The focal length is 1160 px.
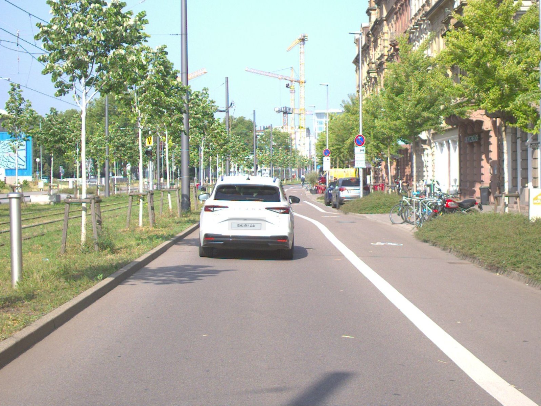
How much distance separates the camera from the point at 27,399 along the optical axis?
25.8 ft

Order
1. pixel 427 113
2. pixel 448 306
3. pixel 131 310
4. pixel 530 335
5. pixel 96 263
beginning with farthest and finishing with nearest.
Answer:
pixel 427 113 → pixel 96 263 → pixel 448 306 → pixel 131 310 → pixel 530 335

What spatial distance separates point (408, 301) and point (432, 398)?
6659 millimetres

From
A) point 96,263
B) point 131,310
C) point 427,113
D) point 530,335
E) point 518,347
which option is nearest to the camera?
point 518,347

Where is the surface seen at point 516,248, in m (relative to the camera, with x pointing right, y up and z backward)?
(4.46, -0.82, -20.99)

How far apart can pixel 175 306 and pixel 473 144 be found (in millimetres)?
53502

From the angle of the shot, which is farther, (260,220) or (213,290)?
(260,220)

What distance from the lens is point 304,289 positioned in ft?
53.0

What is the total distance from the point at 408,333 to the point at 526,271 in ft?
25.9

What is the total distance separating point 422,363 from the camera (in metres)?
9.81

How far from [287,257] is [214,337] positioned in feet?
36.6

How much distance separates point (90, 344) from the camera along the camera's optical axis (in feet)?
34.1

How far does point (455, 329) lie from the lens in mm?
12119

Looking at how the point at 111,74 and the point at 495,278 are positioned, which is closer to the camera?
the point at 495,278

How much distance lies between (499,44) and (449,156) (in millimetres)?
45335

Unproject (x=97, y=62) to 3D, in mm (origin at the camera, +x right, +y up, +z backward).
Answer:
(-3185, 2583, -21382)

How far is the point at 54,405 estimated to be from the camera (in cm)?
763

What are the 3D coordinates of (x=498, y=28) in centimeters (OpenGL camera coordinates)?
(612, 464, -3103)

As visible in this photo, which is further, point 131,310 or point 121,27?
point 121,27

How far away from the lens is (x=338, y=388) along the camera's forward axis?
27.9ft

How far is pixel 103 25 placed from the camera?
21829 millimetres

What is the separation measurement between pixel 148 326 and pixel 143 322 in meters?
0.24

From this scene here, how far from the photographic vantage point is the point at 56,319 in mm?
11239
